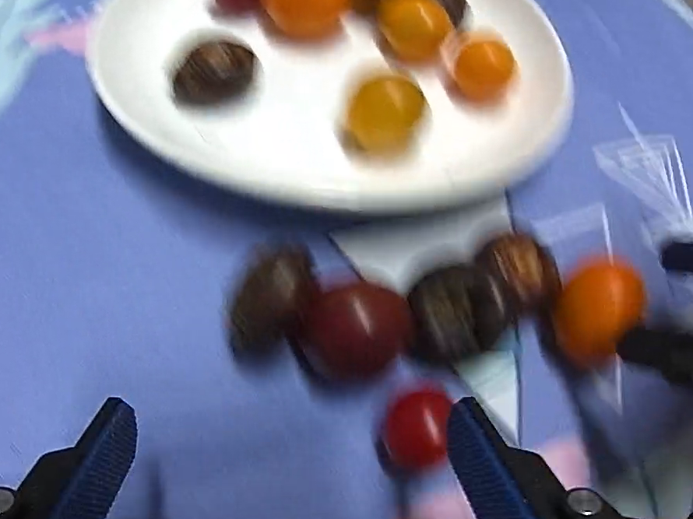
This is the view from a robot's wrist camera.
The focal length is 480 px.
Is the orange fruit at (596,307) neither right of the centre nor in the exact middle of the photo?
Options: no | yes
no
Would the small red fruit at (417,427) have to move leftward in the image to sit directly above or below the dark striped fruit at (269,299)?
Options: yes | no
yes
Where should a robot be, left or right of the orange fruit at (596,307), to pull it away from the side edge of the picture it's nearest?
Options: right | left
left
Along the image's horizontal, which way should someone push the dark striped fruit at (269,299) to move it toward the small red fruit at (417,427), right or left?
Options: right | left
right
